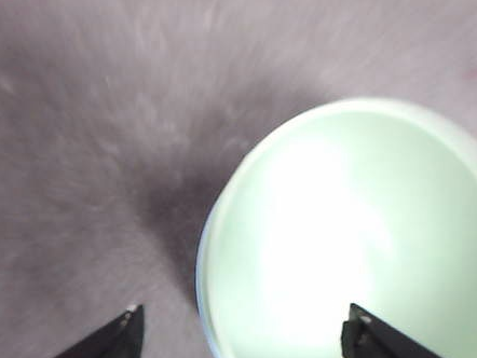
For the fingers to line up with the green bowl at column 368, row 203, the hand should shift 6.7 centimeters right.
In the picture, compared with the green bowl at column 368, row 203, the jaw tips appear lower.
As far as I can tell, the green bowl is 26.5 centimeters from the camera.
